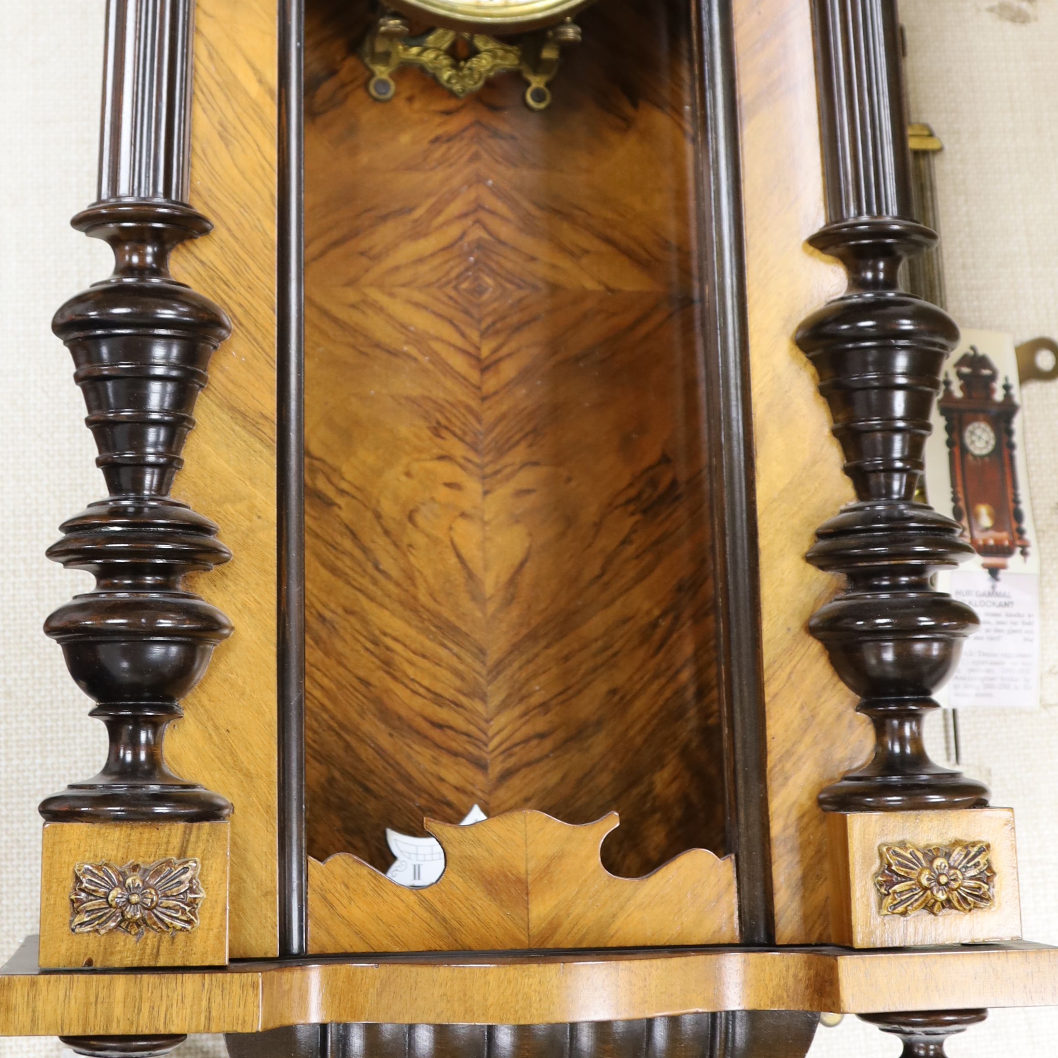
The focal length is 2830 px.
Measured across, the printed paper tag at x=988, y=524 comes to 0.05 m.
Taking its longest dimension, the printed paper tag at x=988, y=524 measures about 0.18 m.
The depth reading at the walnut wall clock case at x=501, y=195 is 1.22 m.
